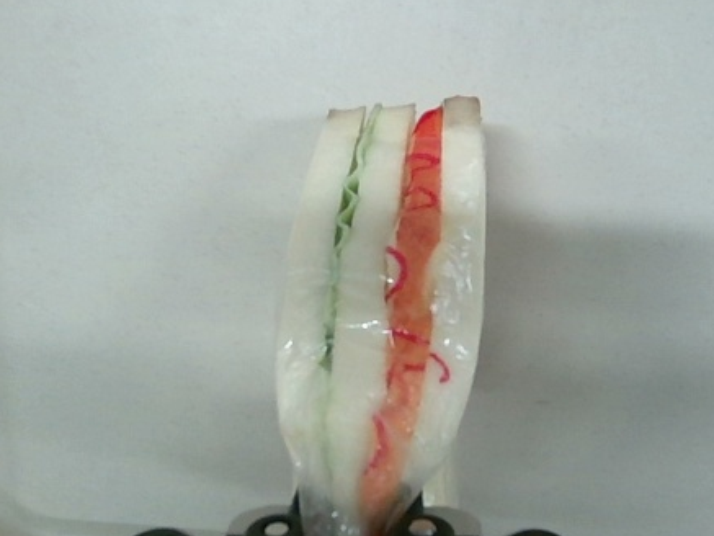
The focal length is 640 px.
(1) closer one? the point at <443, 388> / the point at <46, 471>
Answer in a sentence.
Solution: Between the point at <46, 471> and the point at <443, 388>, the nearer to the camera turns out to be the point at <443, 388>.
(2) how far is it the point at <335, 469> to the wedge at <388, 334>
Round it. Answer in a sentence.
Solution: The real-world distance between the point at <335, 469> and the wedge at <388, 334> is approximately 3 cm.
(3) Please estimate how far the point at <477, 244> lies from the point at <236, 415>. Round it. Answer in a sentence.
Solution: The vector from the point at <477, 244> to the point at <236, 415> has a length of 15 cm.
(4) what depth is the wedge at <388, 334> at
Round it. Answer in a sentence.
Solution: The wedge at <388, 334> has a depth from the camera of 14 cm.
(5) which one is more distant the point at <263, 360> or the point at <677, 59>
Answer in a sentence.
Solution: In terms of distance to the camera, between the point at <263, 360> and the point at <677, 59> the larger belongs to the point at <263, 360>.
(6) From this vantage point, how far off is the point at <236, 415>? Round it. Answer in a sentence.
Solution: The point at <236, 415> has a depth from the camera of 26 cm.
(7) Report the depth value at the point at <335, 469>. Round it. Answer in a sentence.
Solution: In this image, the depth of the point at <335, 469> is roughly 13 cm.
